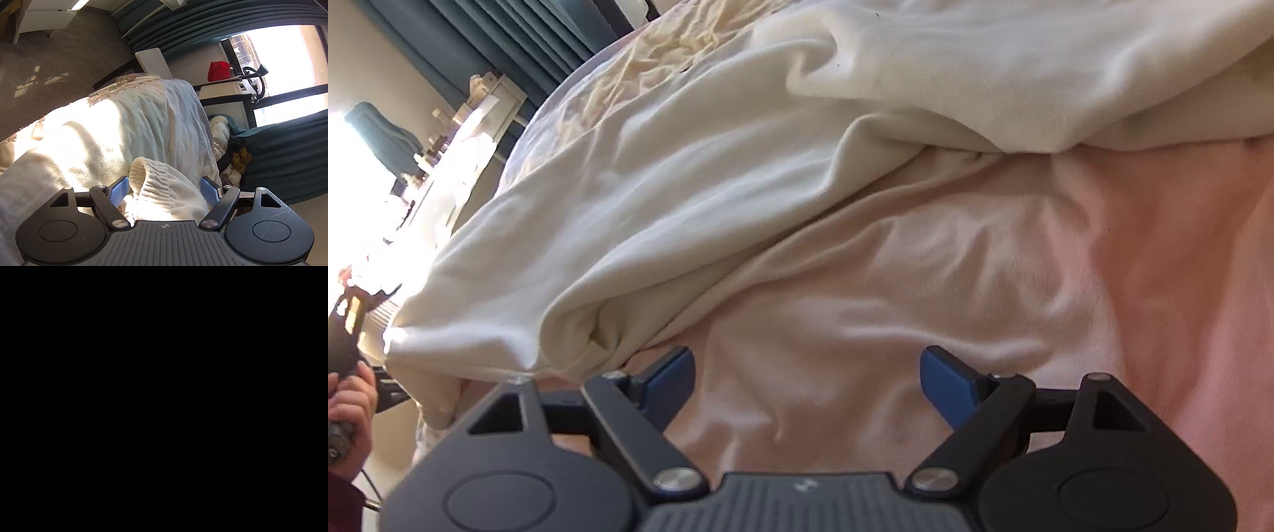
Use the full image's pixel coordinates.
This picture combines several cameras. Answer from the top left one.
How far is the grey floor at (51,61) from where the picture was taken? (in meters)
approximately 0.663 m
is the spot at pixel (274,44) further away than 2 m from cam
nope
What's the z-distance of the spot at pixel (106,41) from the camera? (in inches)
approximately 44.3 in
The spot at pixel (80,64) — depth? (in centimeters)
approximately 87.2 cm
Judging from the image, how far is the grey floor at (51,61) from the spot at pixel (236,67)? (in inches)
approximately 63.8 in
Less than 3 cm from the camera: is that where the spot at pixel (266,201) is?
nope
